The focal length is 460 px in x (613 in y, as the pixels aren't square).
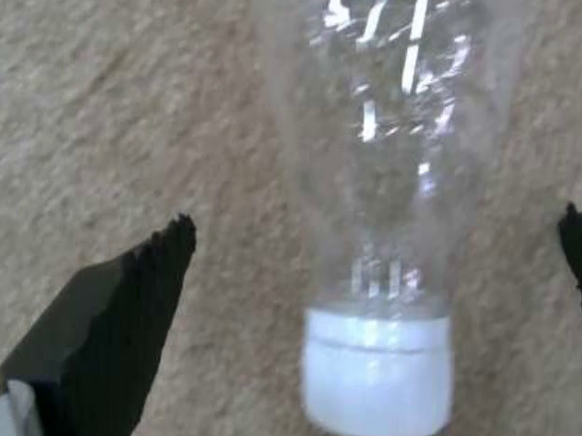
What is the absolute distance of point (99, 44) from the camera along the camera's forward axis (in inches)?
5.65

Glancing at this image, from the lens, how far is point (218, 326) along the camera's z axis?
0.414 ft

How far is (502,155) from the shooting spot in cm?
11.3

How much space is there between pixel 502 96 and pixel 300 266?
6.2cm

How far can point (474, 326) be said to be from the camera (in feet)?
0.359

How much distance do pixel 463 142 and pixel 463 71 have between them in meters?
0.013

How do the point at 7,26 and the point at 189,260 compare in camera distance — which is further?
the point at 7,26

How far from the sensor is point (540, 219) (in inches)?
4.28

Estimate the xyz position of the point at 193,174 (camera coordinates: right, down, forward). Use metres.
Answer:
(-0.027, -0.009, 0.131)

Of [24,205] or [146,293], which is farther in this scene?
[24,205]

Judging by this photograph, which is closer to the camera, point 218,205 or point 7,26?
point 218,205

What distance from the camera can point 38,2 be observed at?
151 millimetres

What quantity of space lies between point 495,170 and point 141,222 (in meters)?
0.098

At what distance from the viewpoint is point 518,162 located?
11.1cm

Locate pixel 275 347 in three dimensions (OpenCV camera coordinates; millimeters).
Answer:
(-4, 26, 121)

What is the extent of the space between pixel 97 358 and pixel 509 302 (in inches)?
3.61

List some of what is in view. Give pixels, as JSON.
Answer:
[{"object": "clear plastic bottle", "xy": [385, 140]}]

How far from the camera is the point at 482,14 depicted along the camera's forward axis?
0.360ft
